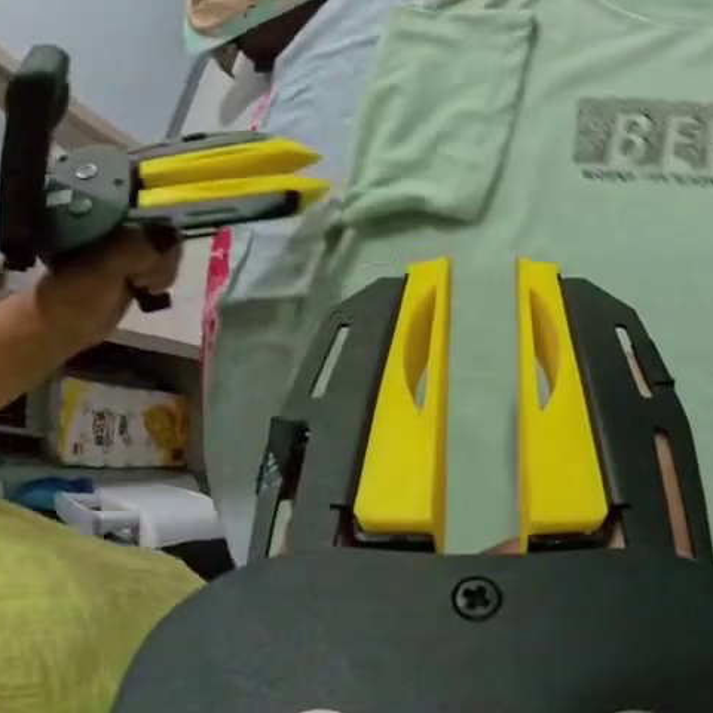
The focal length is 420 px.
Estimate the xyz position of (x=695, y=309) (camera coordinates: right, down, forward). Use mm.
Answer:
(226, -24, 212)

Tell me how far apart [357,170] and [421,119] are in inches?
3.03

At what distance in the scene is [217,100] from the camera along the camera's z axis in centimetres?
235.1

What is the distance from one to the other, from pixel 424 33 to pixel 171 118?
2.854 meters

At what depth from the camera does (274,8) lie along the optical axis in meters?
1.569

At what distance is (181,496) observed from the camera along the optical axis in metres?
1.424

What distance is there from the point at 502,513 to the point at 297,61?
57.0 centimetres

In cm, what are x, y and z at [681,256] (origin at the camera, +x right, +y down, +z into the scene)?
(22.3, -6.5, 21.9)

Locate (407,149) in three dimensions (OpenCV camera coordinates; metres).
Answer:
(0.039, -0.185, 0.340)

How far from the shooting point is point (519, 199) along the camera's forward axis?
29.0 centimetres

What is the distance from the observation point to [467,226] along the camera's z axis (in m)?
0.312

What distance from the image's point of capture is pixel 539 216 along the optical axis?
280 mm

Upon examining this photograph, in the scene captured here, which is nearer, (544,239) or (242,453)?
(544,239)

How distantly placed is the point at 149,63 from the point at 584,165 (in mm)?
3056

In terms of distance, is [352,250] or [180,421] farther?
[180,421]

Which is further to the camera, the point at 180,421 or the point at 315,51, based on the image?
the point at 180,421

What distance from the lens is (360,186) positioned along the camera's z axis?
13.62 inches

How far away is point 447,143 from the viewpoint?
12.73 inches

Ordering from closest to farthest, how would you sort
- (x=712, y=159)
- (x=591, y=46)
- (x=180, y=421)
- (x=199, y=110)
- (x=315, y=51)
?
(x=712, y=159) → (x=591, y=46) → (x=315, y=51) → (x=180, y=421) → (x=199, y=110)

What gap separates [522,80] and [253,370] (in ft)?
1.234

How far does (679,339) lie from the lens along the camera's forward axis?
8.57 inches

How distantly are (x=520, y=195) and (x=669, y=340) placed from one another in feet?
0.532

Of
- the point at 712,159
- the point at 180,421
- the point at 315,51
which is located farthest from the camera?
the point at 180,421
